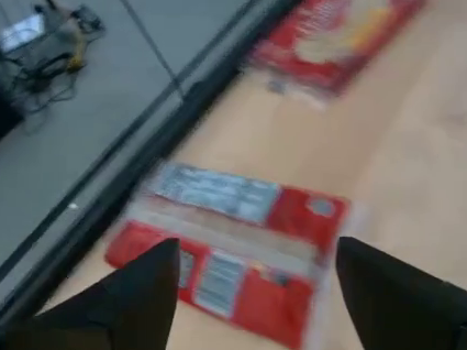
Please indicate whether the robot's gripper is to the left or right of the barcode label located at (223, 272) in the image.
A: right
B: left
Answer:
A
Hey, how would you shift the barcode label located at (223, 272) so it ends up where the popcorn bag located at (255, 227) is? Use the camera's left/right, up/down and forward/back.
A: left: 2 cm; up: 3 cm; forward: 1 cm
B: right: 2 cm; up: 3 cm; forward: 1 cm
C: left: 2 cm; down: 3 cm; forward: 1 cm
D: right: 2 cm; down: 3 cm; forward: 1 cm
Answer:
B
